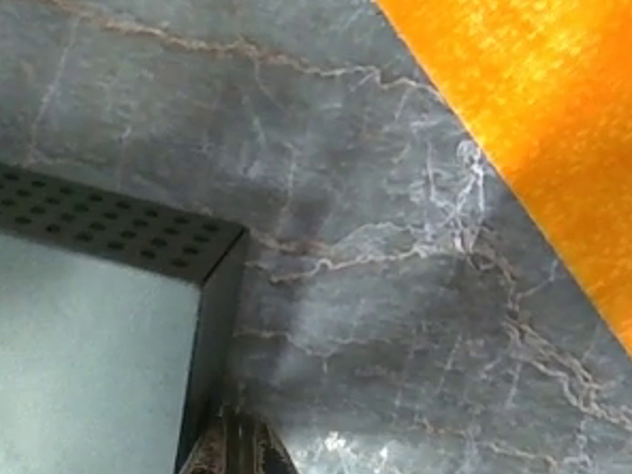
Looking at this photo, what's the depth of point x=579, y=174?
=> Estimated at 123 mm.
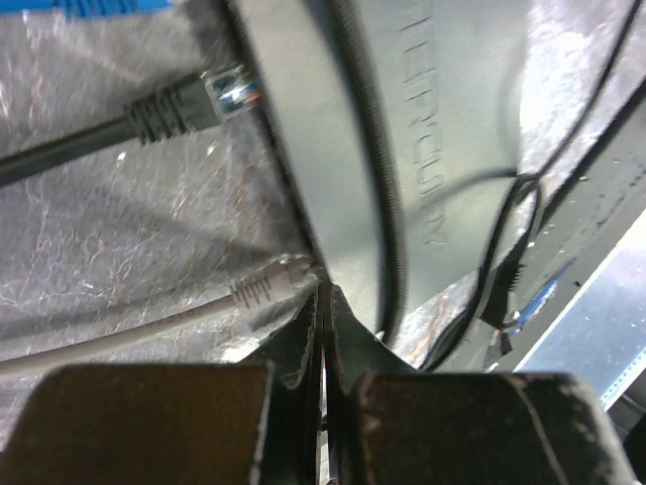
Looking at this photo, what's the depth of point x=44, y=136?
=> Estimated at 104 mm.
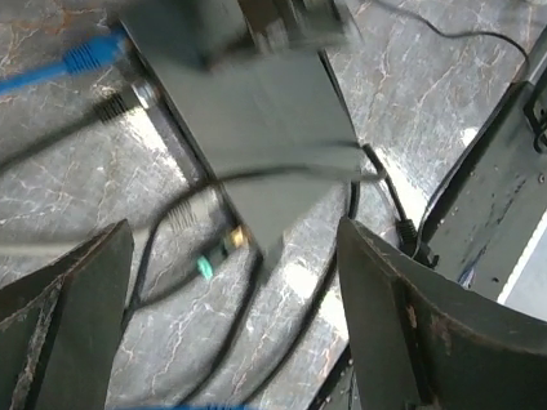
Looking at this photo, what's the depth of point x=370, y=63?
=> Estimated at 371 mm.
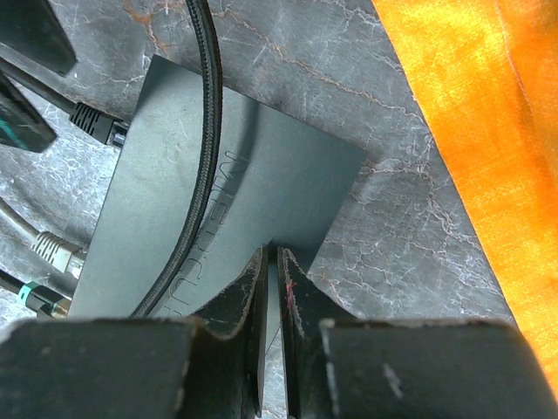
Looking at this photo, what's the depth of point x=481, y=202?
=> Estimated at 161 mm.
